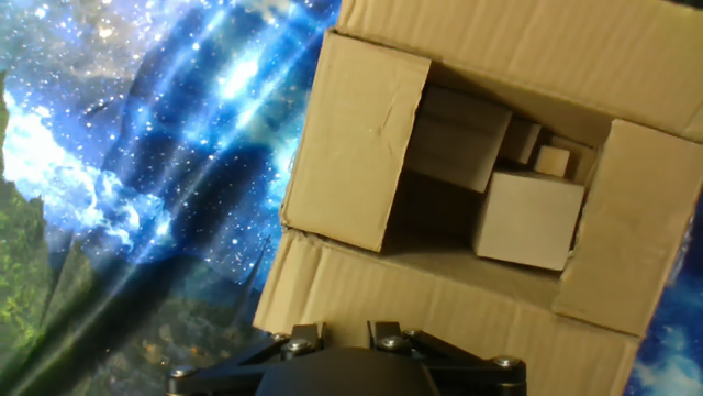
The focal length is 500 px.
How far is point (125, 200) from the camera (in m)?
0.417
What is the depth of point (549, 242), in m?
0.333
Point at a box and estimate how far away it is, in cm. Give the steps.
Location: (523, 235)
Opposite edges: (516, 262), (539, 175)
Span in the image = √((539 − 516)² + (262 − 175)²) = 90 px
Physical span ≈ 6.0 cm
Distance = focal length × physical span ÷ span in the image = 500 × 6.0 ÷ 90 = 33.3 cm
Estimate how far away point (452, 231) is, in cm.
39.6
